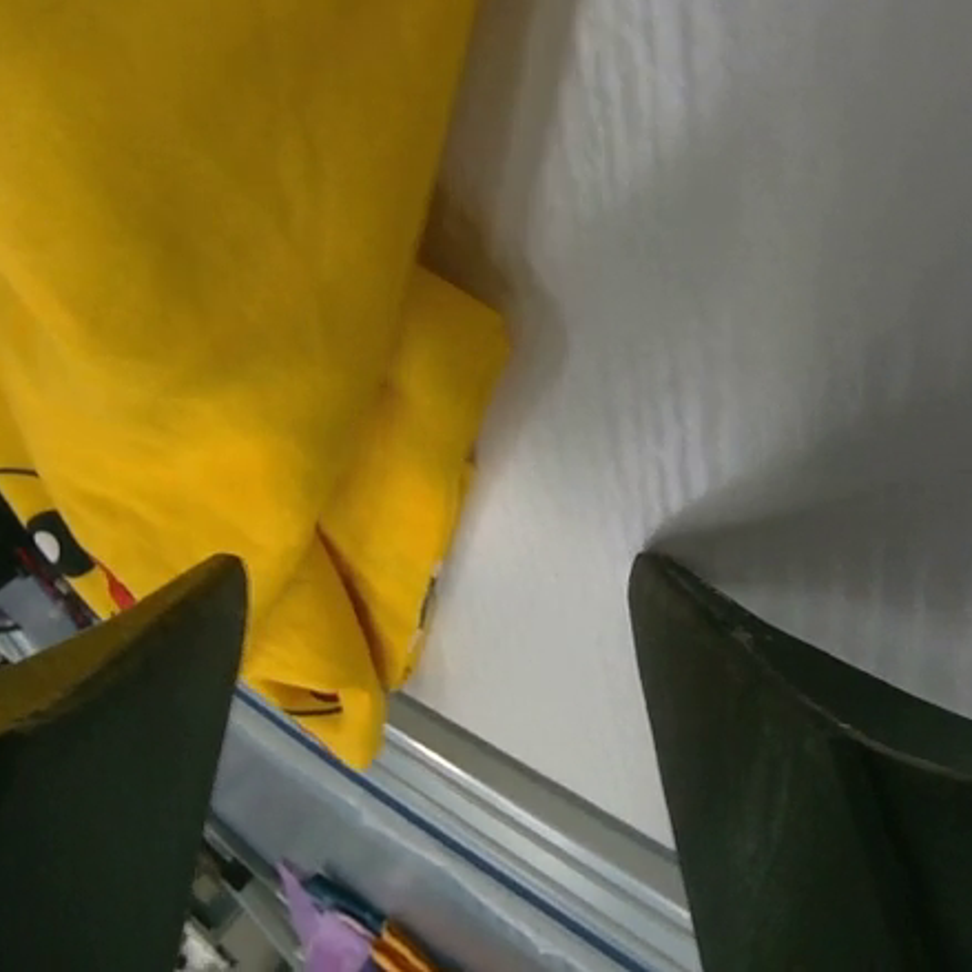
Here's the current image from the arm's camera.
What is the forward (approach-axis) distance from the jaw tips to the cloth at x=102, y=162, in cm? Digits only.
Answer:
1.6
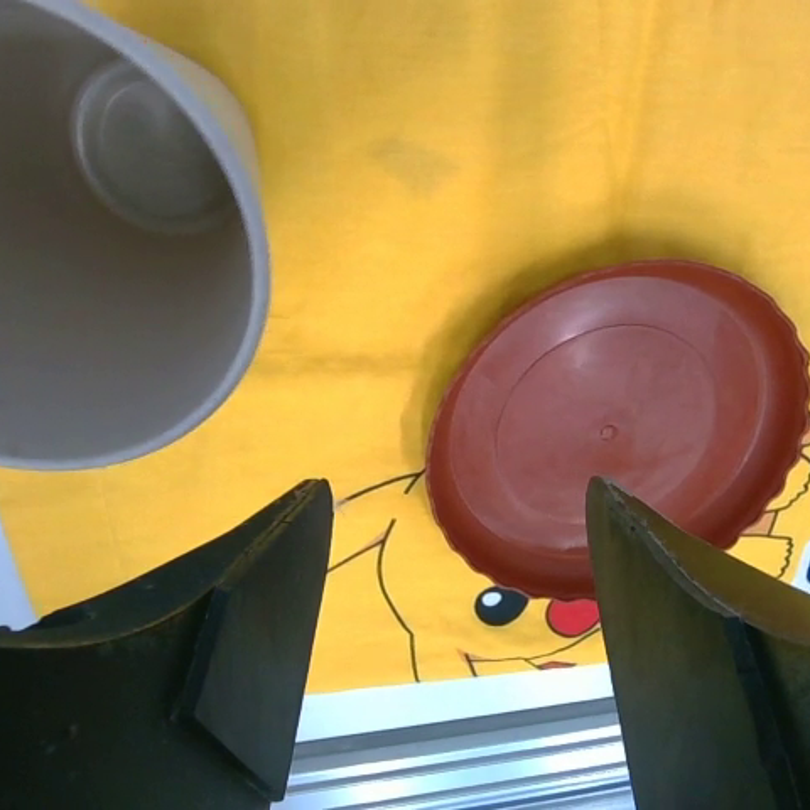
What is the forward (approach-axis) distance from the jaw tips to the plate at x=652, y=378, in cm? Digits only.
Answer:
11.7
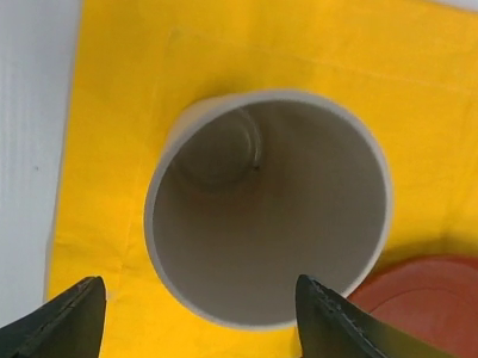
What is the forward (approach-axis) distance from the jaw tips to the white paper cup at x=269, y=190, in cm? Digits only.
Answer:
10.2
